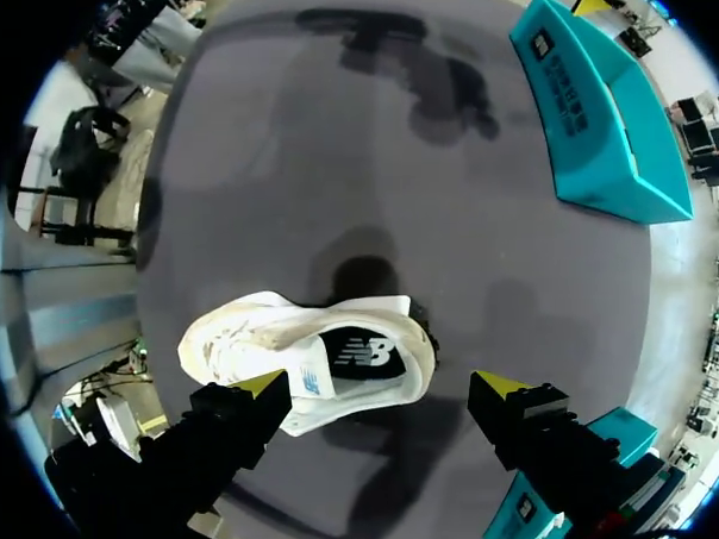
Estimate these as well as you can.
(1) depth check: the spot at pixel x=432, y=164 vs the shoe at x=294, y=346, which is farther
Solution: The spot at pixel x=432, y=164 is further.
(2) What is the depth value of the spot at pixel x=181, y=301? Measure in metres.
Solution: I'd say 0.285 m.
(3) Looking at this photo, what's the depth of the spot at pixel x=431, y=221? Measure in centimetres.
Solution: 26.9 cm from the camera.
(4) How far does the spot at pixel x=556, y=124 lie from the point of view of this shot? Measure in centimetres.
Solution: 22.3 cm, roughly.
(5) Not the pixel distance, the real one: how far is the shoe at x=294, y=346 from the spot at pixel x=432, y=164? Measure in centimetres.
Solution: Straight line: 24.2 cm.
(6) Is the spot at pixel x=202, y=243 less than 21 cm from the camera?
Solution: no
